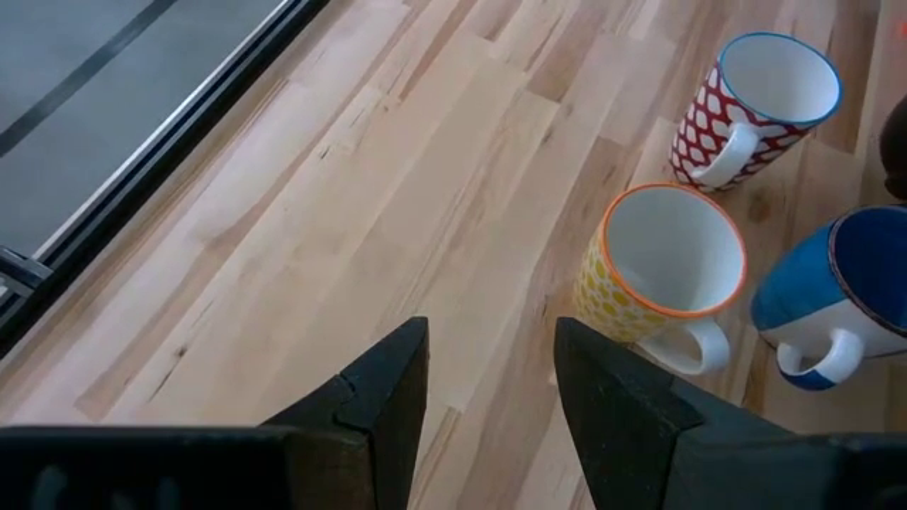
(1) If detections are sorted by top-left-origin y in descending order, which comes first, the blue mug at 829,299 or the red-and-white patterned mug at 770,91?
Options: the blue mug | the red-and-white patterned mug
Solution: the blue mug
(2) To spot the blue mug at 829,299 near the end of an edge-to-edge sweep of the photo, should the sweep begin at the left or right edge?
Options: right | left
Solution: left
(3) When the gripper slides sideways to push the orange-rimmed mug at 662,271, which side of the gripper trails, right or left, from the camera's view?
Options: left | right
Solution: left
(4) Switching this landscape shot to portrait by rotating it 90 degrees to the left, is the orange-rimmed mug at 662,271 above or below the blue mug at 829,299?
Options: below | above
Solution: below
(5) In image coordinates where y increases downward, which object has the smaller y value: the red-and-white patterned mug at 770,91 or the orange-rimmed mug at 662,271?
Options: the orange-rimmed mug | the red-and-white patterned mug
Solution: the red-and-white patterned mug
